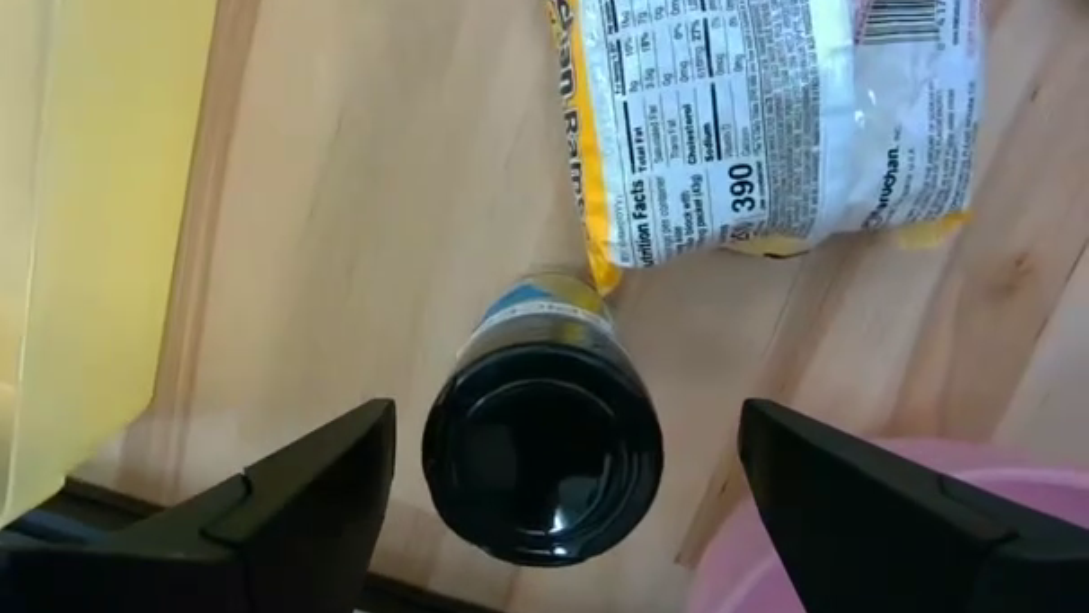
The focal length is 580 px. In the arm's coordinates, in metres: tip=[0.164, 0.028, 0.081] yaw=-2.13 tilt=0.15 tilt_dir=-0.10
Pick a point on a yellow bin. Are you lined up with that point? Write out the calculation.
Yellow bin: pixel (72, 65)
Where the gripper would land: (572, 421)
Gap right in the picture ≈ -0.120 m
Gap up in the picture ≈ 0.073 m
Picture right, in the arm's axes = (cos(yaw), sin(yaw)) = (cos(-2.13), sin(-2.13)) = (-0.531, -0.848)
Picture up, in the arm's axes = (-sin(yaw), cos(yaw)) = (0.848, -0.531)
Move = gap right × picture right + gap up × picture up = -0.120 × (-0.531, -0.848) + 0.073 × (0.848, -0.531) = (0.126, 0.063) m
Goal = tip + move = (0.164, 0.028) + (0.126, 0.063) = (0.290, 0.091) m
Distance to move = √(0.126² + 0.063²) = 0.141 m
Lined up (within 0.02 m)? 0.141 ≥ 0.02, so no
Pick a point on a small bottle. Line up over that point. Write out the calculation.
Small bottle: pixel (543, 432)
Where the gripper would land: (572, 421)
Gap right in the picture ≈ -0.005 m
Gap up in the picture ≈ 0.003 m
Picture right, in the arm's axes = (cos(yaw), sin(yaw)) = (cos(-2.13), sin(-2.13)) = (-0.531, -0.848)
Picture up, in the arm's axes = (-sin(yaw), cos(yaw)) = (0.848, -0.531)
Move = gap right × picture right + gap up × picture up = -0.005 × (-0.531, -0.848) + 0.003 × (0.848, -0.531) = (0.005, 0.003) m
Goal = tip + move = (0.164, 0.028) + (0.005, 0.003) = (0.169, 0.031) m
Distance to move = √(0.005² + 0.003²) = 0.006 m
Already lined up (within 0.02 m)? 0.006 < 0.02, so yes
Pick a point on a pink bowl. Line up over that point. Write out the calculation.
Pink bowl: pixel (743, 586)
Where the gripper would land: (572, 421)
Gap right in the picture ≈ 0.043 m
Gap up in the picture ≈ -0.053 m
Picture right, in the arm's axes = (cos(yaw), sin(yaw)) = (cos(-2.13), sin(-2.13)) = (-0.531, -0.848)
Picture up, in the arm's axes = (-sin(yaw), cos(yaw)) = (0.848, -0.531)
Move = gap right × picture right + gap up × picture up = 0.043 × (-0.531, -0.848) + (-0.053) × (0.848, -0.531) = (-0.068, -0.008) m
Goal = tip + move = (0.164, 0.028) + (-0.068, -0.008) = (0.096, 0.020) m
Distance to move = √((-0.068)² + (-0.008)²) = 0.068 m
Already lined up (within 0.02 m)? 0.068 ≥ 0.02, so no
